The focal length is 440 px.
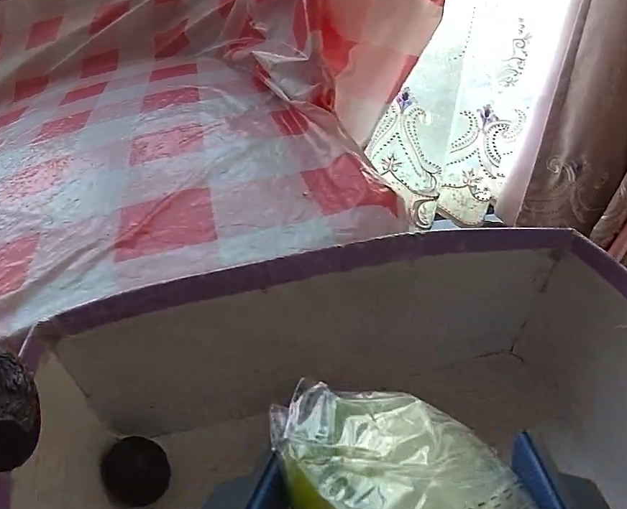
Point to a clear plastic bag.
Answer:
(402, 483)

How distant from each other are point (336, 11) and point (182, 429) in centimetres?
33.7

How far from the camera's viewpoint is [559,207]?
0.970 m

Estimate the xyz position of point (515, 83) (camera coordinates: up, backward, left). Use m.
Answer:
(0.428, -0.925, -0.452)

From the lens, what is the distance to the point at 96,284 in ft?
0.665

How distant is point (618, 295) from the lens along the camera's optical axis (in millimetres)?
208

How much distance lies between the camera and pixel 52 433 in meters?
0.170

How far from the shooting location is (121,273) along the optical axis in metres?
0.207

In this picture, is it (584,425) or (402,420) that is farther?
(584,425)

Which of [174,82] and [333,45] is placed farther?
[174,82]

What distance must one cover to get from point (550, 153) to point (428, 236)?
2.941 ft

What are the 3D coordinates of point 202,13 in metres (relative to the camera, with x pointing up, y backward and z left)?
(0.325, -0.521, 0.162)

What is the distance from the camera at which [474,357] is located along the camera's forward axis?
0.298 meters

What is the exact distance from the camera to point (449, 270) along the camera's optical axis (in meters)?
0.234

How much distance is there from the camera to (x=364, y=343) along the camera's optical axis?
254 mm

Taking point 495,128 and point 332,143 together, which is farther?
point 495,128

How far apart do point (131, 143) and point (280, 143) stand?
12.2 centimetres

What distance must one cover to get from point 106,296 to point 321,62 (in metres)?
0.239
